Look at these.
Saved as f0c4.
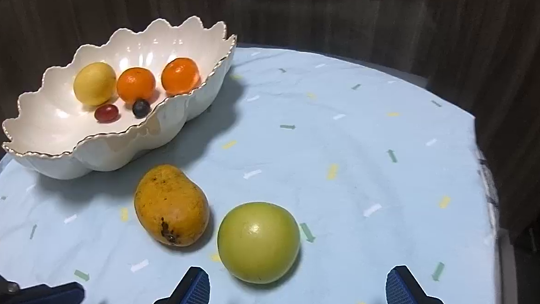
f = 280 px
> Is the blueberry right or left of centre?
Left
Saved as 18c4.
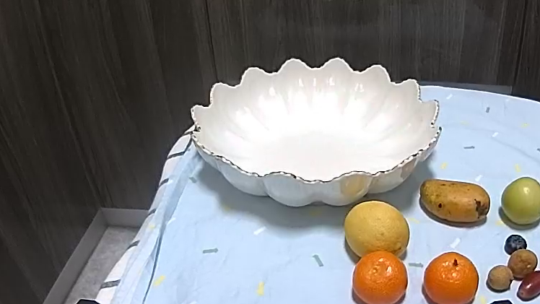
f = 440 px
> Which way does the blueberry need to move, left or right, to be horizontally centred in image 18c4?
Left
